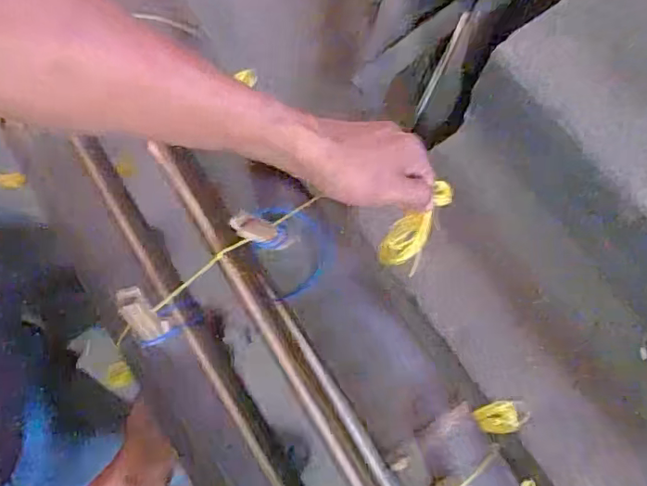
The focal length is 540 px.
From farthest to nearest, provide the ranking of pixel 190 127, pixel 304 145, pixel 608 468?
pixel 608 468
pixel 304 145
pixel 190 127

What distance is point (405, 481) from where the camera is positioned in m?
0.329

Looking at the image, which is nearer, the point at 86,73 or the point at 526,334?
the point at 86,73

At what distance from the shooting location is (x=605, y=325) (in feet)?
3.289

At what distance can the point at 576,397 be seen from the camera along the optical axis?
1024 millimetres

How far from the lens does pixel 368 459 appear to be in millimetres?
340

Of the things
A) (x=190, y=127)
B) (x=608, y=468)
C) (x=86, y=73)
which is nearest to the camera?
(x=86, y=73)

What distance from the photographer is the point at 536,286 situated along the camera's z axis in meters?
1.045

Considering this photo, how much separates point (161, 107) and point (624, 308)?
37.87 inches

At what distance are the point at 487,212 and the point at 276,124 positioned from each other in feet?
2.611

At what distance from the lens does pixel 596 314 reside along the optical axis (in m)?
1.007

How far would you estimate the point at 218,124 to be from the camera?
30.3 cm

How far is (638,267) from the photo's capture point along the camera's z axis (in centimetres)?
96.3

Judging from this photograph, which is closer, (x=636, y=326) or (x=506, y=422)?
(x=506, y=422)

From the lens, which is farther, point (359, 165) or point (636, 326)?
point (636, 326)

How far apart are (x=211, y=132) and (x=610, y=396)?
38.37 inches

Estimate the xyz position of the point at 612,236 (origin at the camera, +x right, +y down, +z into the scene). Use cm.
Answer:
(51.6, -1.1, 97.3)

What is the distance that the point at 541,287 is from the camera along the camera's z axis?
1.042m

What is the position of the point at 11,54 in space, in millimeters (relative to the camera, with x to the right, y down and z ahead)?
(-137, -83, 240)

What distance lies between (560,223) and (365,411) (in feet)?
2.595

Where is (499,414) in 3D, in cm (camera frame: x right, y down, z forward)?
(14.8, 14.4, 46.0)

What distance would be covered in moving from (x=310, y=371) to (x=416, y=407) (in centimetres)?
7.0
